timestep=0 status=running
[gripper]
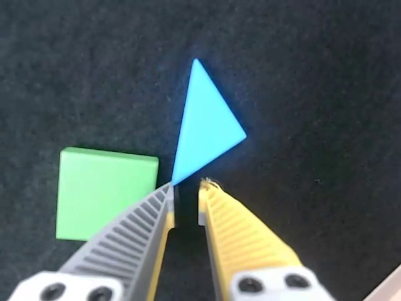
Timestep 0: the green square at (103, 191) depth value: 10.9 centimeters
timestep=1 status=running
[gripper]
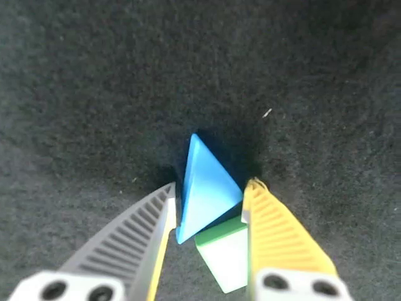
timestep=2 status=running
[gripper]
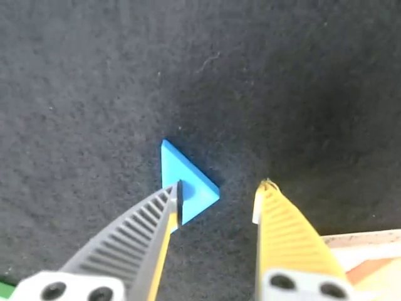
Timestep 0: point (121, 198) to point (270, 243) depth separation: 2.4 centimeters
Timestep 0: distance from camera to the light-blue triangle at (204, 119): 10.5 centimeters
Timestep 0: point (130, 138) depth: 11.2 centimeters
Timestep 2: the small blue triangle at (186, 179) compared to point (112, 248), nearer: point (112, 248)
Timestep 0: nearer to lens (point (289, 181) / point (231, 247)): point (231, 247)
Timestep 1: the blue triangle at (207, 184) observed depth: 10.8 centimeters
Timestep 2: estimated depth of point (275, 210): 10.3 centimeters
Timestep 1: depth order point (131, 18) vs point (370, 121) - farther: point (370, 121)
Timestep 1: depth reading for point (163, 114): 10.3 centimeters
